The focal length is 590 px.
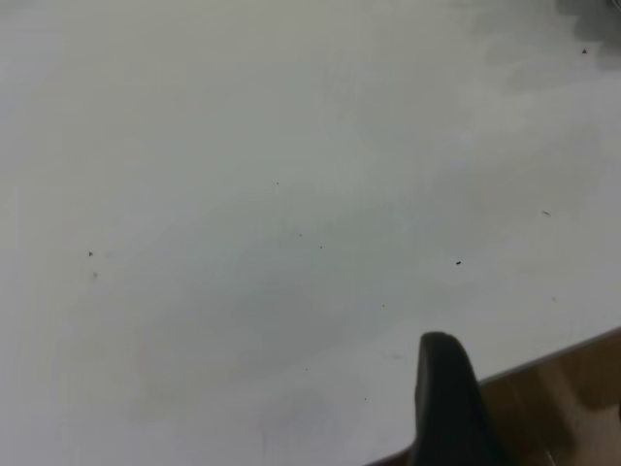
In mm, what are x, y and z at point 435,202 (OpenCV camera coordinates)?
(94, -29, 475)

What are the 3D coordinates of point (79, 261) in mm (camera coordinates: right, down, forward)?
(-182, 18, 458)

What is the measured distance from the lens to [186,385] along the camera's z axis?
1.356ft

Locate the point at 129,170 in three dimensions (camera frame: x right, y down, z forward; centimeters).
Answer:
(-15.5, -5.7, 49.5)

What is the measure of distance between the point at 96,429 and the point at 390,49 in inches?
15.60

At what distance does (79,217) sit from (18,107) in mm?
133

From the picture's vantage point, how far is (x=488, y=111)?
0.508 meters

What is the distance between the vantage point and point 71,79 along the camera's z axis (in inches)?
21.29

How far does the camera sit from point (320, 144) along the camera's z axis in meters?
0.500

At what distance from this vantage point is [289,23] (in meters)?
0.565

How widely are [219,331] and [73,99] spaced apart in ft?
0.851

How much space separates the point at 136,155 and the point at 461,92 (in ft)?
0.929

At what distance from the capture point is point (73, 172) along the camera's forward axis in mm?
496

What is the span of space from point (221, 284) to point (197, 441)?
0.112 m

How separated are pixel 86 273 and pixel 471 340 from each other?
0.289 meters

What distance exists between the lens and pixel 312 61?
54.1 cm

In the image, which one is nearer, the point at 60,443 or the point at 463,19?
the point at 60,443

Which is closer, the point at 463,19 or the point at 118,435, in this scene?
the point at 118,435

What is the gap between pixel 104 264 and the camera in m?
0.457

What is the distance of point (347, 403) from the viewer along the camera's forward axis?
0.404 meters
